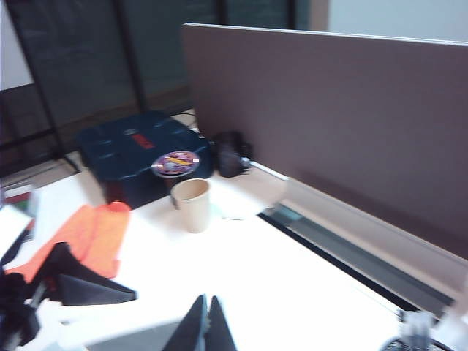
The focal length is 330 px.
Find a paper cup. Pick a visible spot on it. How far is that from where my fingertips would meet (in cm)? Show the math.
Where the fingertips would meet: at (207, 303), depth ≈ 9.6 cm
Paper cup: at (191, 194), depth ≈ 68.6 cm
Ahead = object depth - fingertip depth = 68.6 - 9.6 = 59.0 cm
Right of the fingertips ≈ -8.8 cm
Down from the fingertips ≈ 0.4 cm
Total distance = √(ahead² + right² + down²) = √(59.0² + (-8.8)² + 0.4²) = 59.7 cm
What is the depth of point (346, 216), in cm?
63.9
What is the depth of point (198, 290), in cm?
55.9
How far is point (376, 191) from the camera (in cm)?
60.5
